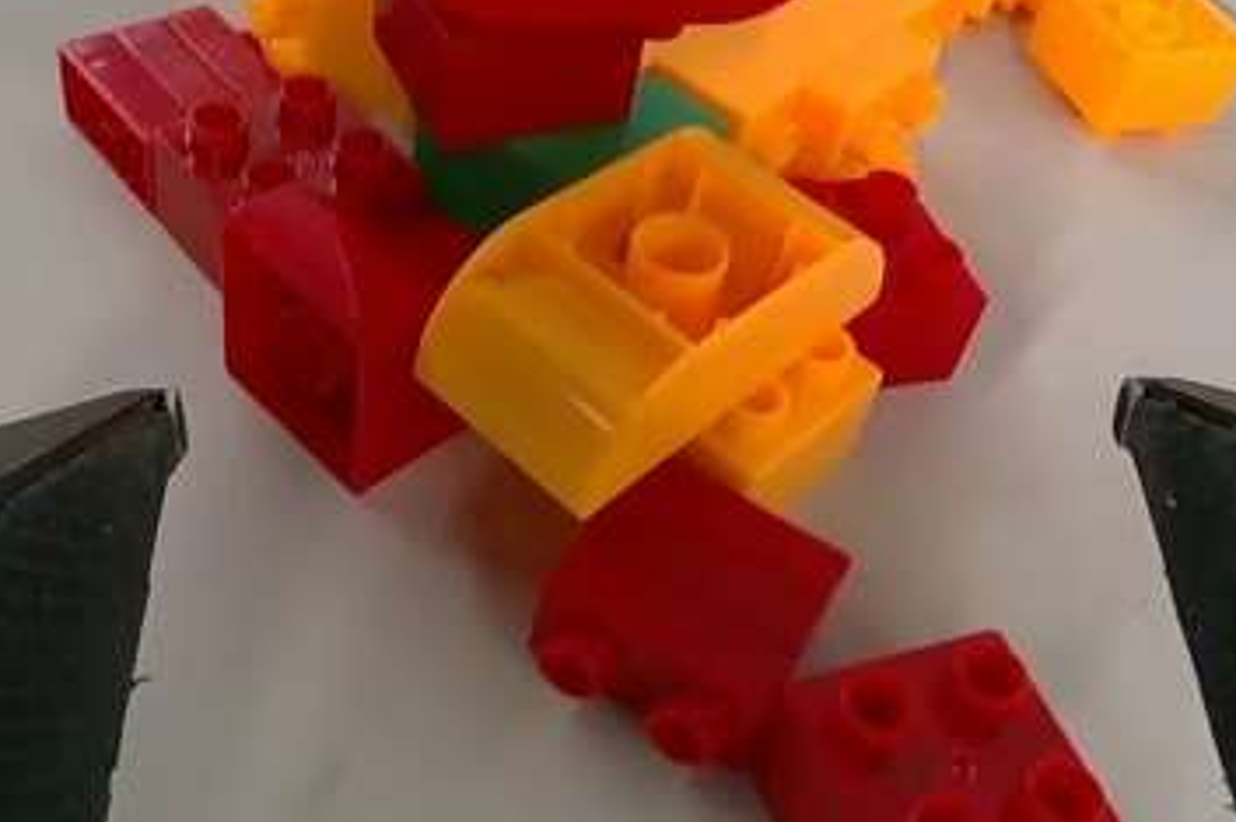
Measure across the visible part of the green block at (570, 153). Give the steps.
Actual span ≈ 4.2 cm
Opposite edges: (429, 186), (725, 117)
Apparent span = √((725 − 429)² + (186 − 117)²) = 304 px
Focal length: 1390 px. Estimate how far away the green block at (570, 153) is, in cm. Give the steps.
Depth = focal length × actual span / apparent span = 1390 × 4.2 / 304 = 19.2 cm
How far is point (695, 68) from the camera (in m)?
0.20
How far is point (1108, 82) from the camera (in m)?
0.26
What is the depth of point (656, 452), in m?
0.16
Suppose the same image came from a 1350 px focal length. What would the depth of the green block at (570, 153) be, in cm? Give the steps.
Depth = focal length × actual span / apparent span = 1350 × 4.2 / 304 = 18.7 cm
